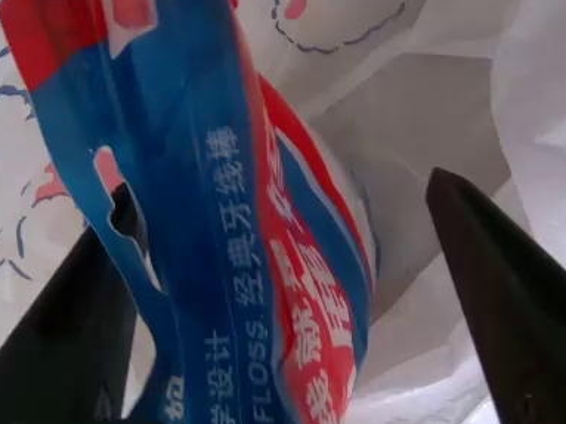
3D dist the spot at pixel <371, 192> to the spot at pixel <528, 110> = 0.09 m
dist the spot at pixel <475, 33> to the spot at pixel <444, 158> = 0.05 m
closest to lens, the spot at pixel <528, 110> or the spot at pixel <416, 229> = the spot at pixel <528, 110>
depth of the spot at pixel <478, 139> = 0.20 m
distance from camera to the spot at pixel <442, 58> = 0.21 m
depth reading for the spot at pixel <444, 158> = 0.21 m
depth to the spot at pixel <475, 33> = 0.19 m
